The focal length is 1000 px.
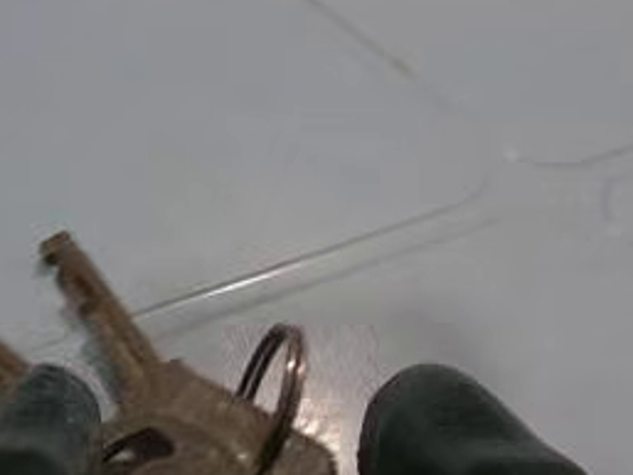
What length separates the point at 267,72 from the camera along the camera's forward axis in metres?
0.174

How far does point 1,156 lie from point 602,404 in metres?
0.091

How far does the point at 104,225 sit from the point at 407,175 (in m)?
0.047

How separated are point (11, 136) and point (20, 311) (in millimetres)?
37

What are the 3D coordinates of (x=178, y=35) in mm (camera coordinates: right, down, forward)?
(-24, -35, 179)

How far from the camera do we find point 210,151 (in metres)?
0.157

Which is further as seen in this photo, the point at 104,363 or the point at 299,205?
the point at 299,205

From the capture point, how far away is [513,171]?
163mm

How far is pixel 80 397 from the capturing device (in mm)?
106

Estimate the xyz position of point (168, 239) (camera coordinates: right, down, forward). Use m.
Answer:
(-0.021, 0.000, 0.141)

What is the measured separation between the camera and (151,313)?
0.131 meters

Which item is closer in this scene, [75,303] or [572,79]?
[75,303]

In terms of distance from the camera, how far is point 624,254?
0.498 ft

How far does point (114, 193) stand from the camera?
5.79 inches

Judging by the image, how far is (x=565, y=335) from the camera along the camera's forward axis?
0.138 metres

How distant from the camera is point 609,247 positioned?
15.3 centimetres

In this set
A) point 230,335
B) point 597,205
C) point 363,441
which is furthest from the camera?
point 597,205

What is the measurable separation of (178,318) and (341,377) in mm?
22

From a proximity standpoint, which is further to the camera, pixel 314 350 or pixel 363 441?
pixel 314 350

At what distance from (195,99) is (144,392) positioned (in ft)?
0.208

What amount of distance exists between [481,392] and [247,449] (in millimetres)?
27

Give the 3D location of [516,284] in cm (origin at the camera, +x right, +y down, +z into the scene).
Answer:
(2.7, 0.7, 14.4)

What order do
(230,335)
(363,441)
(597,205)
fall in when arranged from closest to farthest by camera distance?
(363,441) → (230,335) → (597,205)
